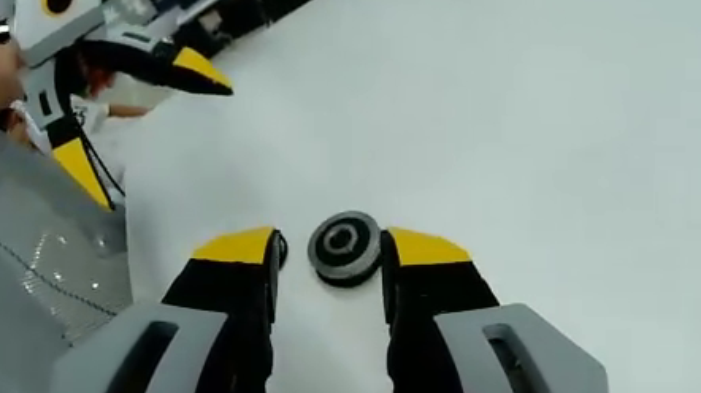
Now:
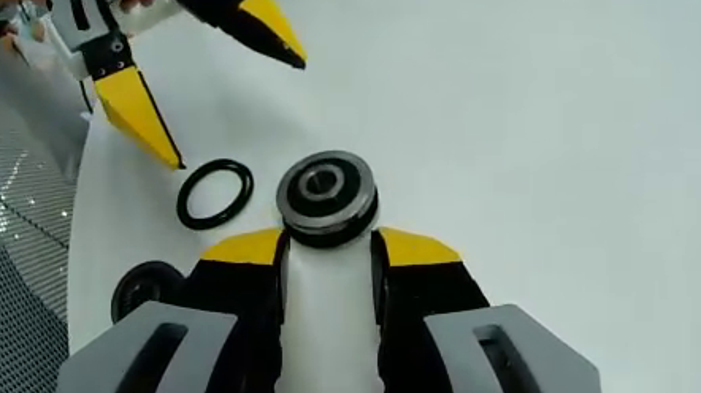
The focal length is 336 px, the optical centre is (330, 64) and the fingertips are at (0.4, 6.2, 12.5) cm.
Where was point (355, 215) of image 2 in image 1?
[369, 260]
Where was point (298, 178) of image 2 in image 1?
[323, 237]
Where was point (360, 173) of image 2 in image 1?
[369, 227]
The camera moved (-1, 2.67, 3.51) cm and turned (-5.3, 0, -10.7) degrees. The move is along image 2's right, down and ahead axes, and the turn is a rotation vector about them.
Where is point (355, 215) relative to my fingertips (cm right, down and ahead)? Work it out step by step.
Same point in image 1: (369, 260)
Lens distortion: too large to triangulate
Depth ≈ 12.0 cm
Right of the camera ≈ 0.9 cm
Down from the camera ≈ 5.8 cm
Offset = (right, down, depth) − fingertips = (0.9, 5.8, 12.0) − (0.4, 6.2, 12.5) = (0.5, -0.4, -0.5) cm
If I closed now, would that point be between the fingertips? yes
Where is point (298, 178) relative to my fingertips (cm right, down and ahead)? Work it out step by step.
Same point in image 1: (323, 237)
Lens distortion: too large to triangulate
Depth ≈ 13.9 cm
Right of the camera ≈ -1.4 cm
Down from the camera ≈ 4.9 cm
Offset = (right, down, depth) − fingertips = (-1.4, 4.9, 13.9) − (0.4, 6.2, 12.5) = (-1.8, -1.3, 1.4) cm
If I closed now, would that point be between the fingertips? maybe
